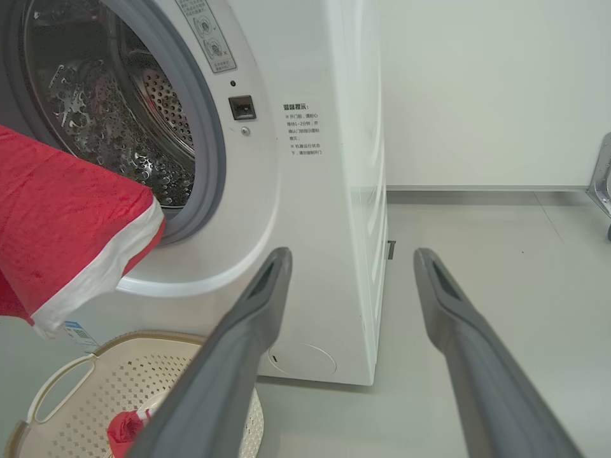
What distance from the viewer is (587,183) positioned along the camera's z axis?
2.230ft

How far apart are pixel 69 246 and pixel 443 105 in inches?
28.00

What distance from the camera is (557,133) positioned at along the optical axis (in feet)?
2.126

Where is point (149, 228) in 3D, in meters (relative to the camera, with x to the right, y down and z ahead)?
(-0.134, 0.001, 0.284)

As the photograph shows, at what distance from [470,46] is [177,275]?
68.0 cm

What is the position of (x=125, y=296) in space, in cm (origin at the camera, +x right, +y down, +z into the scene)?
(-22.3, 8.5, 40.7)

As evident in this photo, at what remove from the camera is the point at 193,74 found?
0.249m

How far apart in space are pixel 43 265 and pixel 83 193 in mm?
58

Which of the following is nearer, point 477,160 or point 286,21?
point 286,21

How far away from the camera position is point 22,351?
24.42 inches

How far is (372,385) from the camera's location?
43.4cm

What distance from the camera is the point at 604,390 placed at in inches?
13.97

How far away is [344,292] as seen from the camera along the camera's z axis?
0.316 meters

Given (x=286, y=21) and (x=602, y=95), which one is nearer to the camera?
(x=286, y=21)

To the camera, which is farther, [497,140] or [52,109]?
[497,140]

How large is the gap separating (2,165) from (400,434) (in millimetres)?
462

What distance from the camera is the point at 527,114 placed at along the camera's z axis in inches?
25.49
